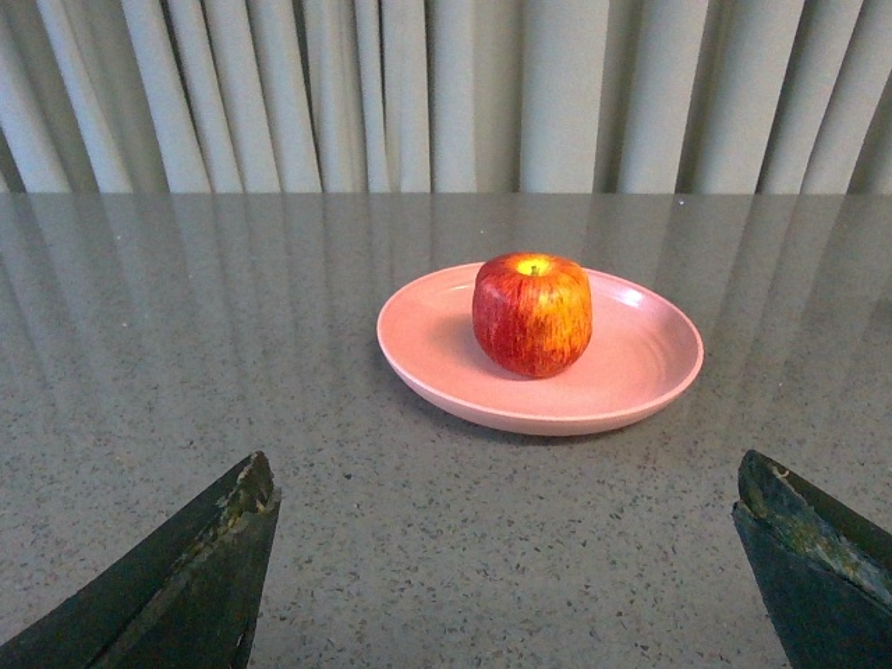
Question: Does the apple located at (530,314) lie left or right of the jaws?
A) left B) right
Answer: B

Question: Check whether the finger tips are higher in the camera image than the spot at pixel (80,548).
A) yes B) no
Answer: A

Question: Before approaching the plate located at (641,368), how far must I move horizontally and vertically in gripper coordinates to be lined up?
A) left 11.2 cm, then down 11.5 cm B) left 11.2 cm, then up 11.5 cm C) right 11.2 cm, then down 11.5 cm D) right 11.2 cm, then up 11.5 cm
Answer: C

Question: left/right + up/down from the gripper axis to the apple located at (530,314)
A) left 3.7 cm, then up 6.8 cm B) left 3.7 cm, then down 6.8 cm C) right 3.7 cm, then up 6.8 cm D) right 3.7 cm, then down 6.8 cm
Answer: D

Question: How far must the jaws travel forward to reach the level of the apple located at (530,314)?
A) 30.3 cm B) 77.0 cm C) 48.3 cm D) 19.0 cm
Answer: D

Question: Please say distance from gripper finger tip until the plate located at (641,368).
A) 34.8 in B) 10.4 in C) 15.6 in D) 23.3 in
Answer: B

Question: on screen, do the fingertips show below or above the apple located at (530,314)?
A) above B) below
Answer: B

